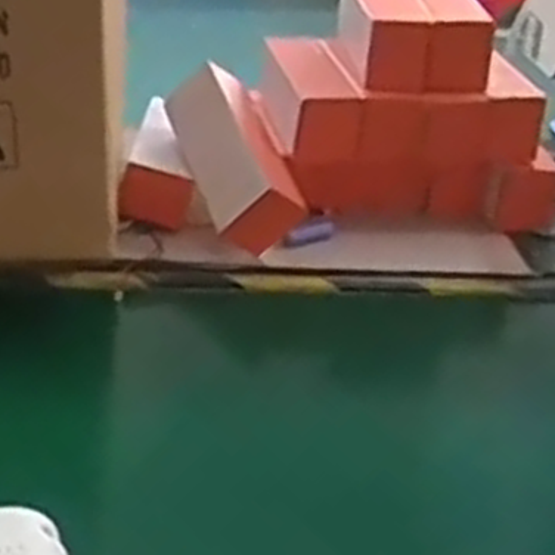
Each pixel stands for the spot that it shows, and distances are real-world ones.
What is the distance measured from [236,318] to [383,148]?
0.20 metres

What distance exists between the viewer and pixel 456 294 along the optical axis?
3.478 feet

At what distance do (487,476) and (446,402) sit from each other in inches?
3.20

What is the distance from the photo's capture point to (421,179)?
1.14 metres

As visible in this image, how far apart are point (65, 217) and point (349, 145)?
11.64 inches

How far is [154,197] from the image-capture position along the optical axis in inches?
41.62

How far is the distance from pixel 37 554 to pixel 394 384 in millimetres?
546

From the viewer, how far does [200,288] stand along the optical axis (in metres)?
1.03

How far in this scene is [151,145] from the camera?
1109mm

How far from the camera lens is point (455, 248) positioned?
1.10 m

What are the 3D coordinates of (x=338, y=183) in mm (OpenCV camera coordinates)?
(57, -89, 1111)

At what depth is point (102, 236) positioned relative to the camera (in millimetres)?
919

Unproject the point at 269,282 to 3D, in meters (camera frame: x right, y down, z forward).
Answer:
(-0.008, 0.004, 1.040)

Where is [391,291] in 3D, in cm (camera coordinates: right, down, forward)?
(10.0, 1.2, 104.8)

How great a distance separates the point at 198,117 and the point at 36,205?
23.7 cm

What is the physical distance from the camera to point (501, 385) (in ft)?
3.57

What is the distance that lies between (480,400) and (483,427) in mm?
27

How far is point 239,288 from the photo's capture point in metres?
1.04
